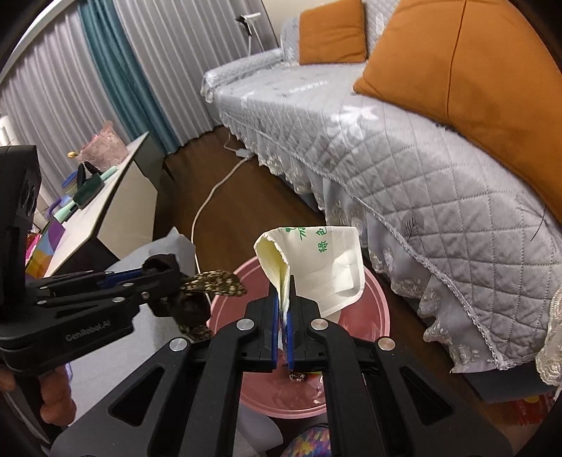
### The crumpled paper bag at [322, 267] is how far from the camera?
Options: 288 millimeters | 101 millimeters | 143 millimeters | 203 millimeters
143 millimeters

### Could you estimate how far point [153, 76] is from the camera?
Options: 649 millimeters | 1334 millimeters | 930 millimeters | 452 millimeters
1334 millimeters

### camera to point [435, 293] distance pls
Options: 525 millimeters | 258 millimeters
258 millimeters

